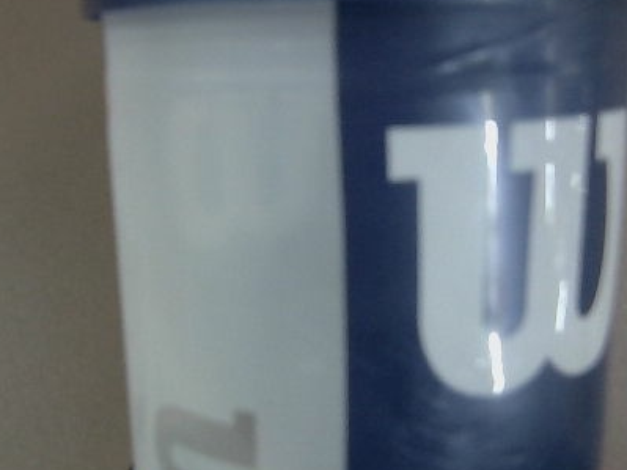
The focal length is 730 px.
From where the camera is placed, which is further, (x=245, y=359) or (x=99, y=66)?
(x=99, y=66)

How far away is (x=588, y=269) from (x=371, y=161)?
0.236 ft

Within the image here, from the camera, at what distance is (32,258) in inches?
6.29

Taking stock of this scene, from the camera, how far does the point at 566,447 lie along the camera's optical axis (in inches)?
5.95

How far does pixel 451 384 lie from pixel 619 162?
0.07 m

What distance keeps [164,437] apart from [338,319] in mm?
39

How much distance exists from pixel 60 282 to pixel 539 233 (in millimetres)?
102

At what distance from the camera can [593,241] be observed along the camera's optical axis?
6.38 inches

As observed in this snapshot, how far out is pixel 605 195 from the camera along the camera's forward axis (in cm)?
16.2

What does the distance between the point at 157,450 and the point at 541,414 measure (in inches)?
2.74

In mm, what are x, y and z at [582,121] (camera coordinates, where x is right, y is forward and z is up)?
(49, 134, 21)

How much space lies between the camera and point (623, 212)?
0.553 feet

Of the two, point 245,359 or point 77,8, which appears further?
point 77,8

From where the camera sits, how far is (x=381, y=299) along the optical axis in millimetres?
118

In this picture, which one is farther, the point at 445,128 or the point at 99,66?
the point at 99,66

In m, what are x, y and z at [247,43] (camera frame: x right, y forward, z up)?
(-0.010, 0.106, 0.028)

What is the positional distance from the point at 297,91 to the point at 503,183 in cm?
4.2

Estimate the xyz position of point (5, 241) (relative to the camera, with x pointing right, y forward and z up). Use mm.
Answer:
(-68, 158, -1)

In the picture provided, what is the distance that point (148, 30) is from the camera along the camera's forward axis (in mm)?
117

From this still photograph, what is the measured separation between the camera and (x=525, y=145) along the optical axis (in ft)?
0.42

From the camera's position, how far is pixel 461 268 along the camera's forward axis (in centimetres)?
12.5
